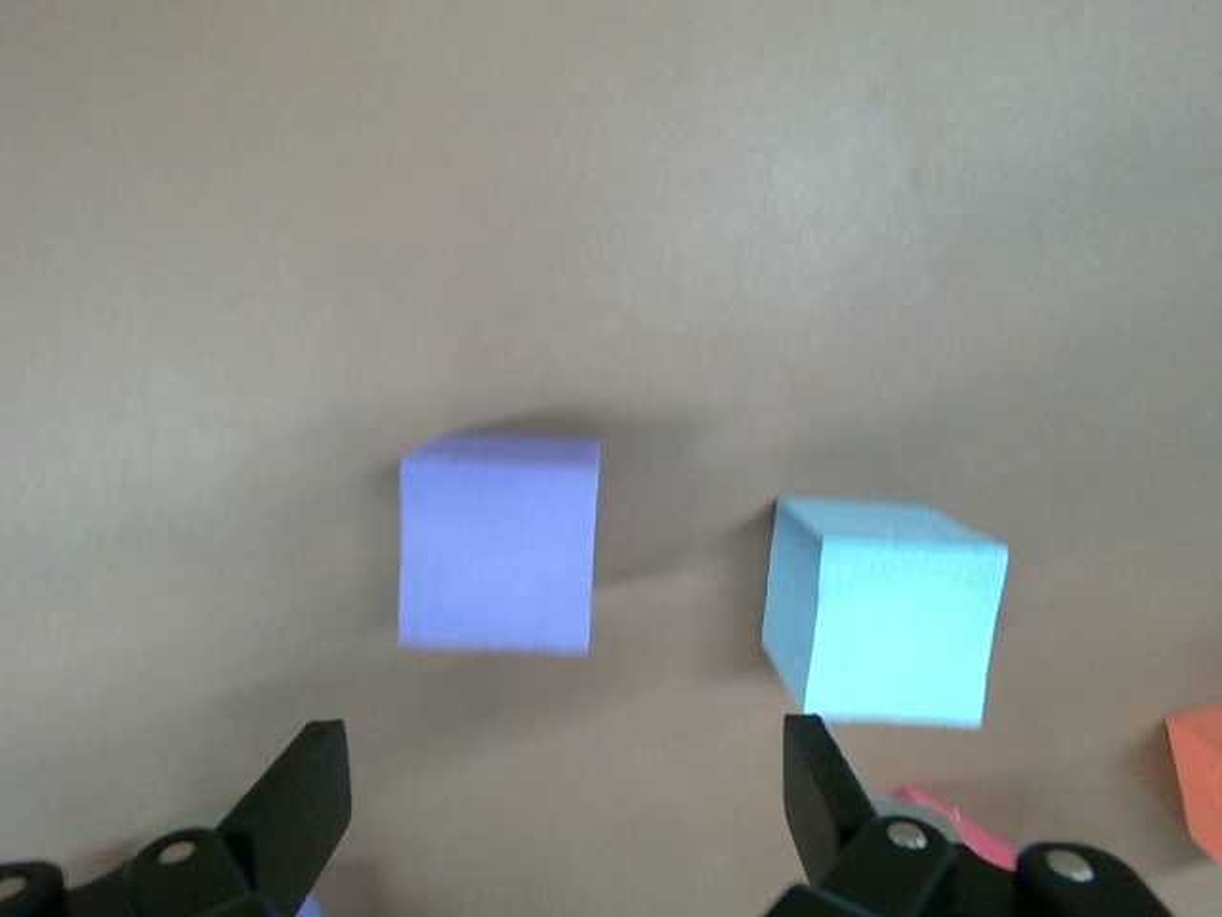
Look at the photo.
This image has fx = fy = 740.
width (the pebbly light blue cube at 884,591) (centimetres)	7.9
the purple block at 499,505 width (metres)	0.059
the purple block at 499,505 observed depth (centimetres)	22.7
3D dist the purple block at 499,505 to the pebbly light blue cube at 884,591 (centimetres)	12.4
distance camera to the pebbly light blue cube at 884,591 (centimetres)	23.2
